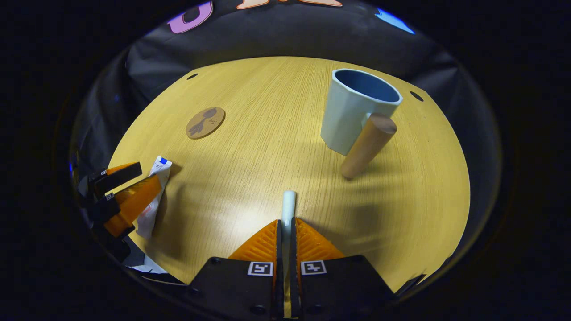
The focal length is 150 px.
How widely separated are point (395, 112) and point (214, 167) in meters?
0.348

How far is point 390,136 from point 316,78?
288 mm

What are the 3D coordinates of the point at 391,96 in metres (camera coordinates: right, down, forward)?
(0.116, -0.085, 0.108)

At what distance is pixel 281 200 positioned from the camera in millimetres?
153

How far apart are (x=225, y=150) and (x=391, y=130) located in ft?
0.636

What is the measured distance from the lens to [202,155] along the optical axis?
187 millimetres

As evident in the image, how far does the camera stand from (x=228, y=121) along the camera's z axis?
0.216m

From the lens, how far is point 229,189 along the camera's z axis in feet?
0.529

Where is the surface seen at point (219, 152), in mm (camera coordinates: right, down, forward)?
(-95, -19, 188)

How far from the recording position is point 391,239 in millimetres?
115

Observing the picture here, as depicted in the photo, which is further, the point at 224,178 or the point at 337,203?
the point at 224,178

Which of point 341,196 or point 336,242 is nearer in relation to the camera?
point 336,242

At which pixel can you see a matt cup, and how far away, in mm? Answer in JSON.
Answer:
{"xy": [352, 111], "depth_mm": 111}

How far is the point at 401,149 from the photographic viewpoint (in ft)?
0.557

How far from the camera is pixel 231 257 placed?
0.071 metres

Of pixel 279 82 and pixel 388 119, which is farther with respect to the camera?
pixel 279 82

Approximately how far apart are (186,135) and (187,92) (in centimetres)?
24.9

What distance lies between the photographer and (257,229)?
0.454ft
